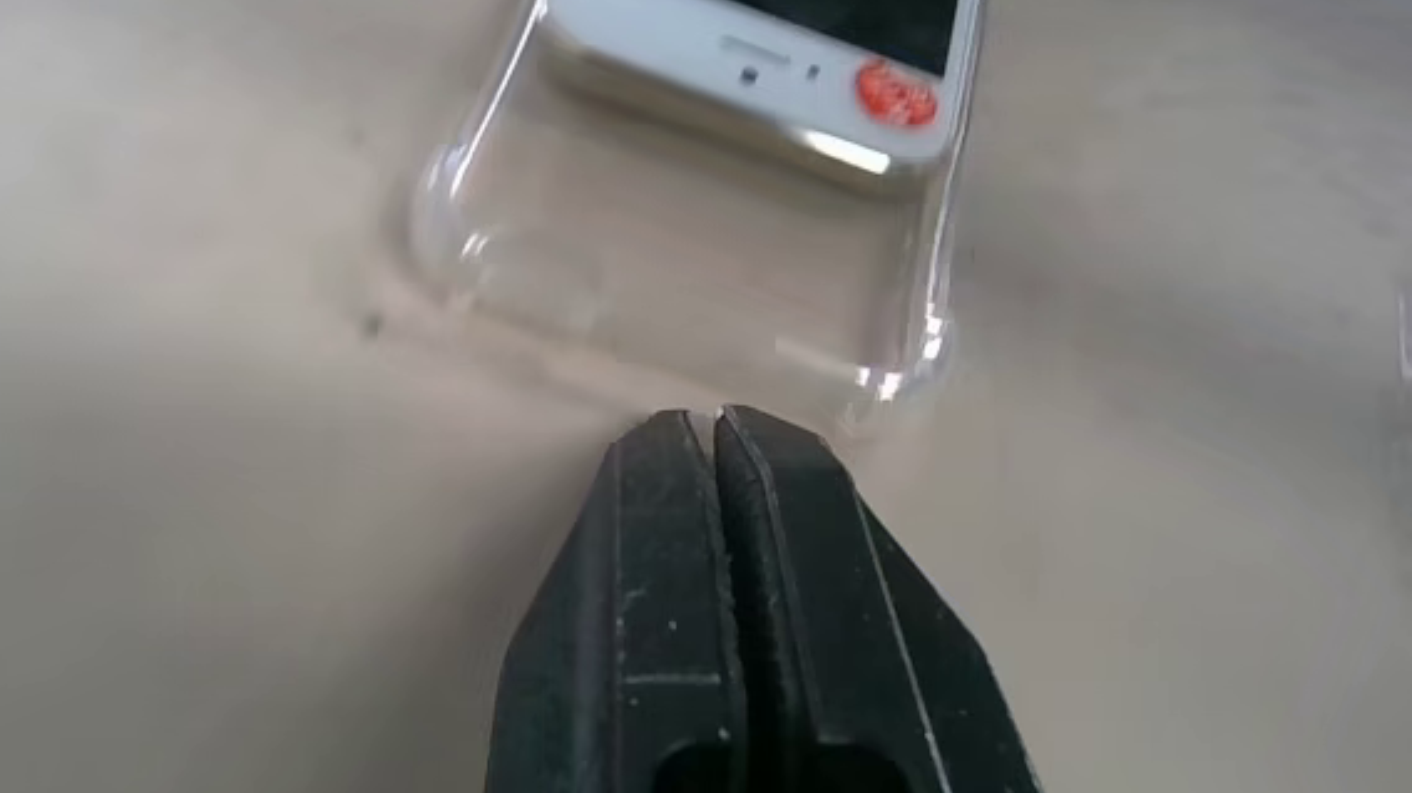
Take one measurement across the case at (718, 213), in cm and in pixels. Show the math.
Actual span ~ 6.3 cm
Opposite edges: (485, 85), (949, 341)
Apparent span = sqrt((949 - 485)**2 + (341 - 85)**2) = 530 px
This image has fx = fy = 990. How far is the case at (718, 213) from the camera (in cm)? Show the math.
Depth = focal length * actual span / apparent span = 990 * 6.3 / 530 = 11.8 cm
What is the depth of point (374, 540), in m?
0.092
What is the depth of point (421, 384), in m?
0.101
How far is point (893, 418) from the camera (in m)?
0.109
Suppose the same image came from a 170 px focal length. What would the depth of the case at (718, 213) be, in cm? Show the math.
Depth = focal length * actual span / apparent span = 170 * 6.3 / 530 = 2.0 cm
